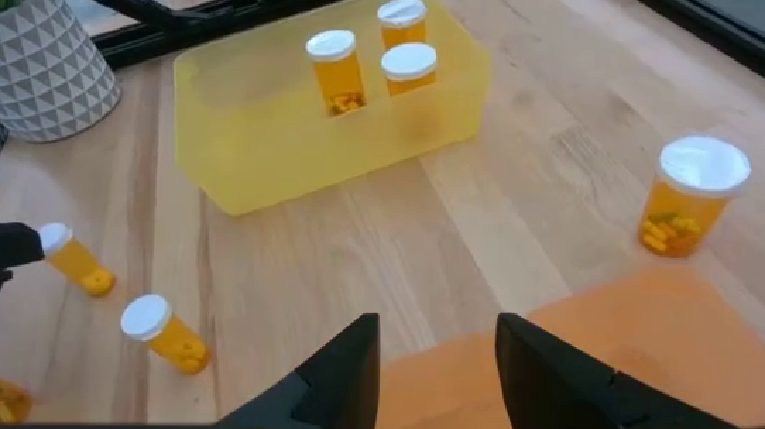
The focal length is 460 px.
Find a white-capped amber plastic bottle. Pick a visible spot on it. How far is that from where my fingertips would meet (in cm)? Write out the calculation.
Where the fingertips would meet: at (437, 329), depth ≈ 10.9 cm
White-capped amber plastic bottle: at (332, 44), depth ≈ 39.6 cm
Forward = object depth - fingertip depth = 39.6 - 10.9 = 28.7 cm
Right of the fingertips ≈ -6.3 cm
Down from the fingertips ≈ -19.9 cm
Straight-line distance = sqrt(forward^2 + right^2 + down^2) = sqrt(28.7^2 + (-6.3)^2 + (-19.9)^2) = 35.5 cm
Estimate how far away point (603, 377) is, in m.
0.072
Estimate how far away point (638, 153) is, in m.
0.355
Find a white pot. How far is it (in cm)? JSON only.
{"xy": [21, 58], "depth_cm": 43.4}
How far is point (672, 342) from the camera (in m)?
0.261
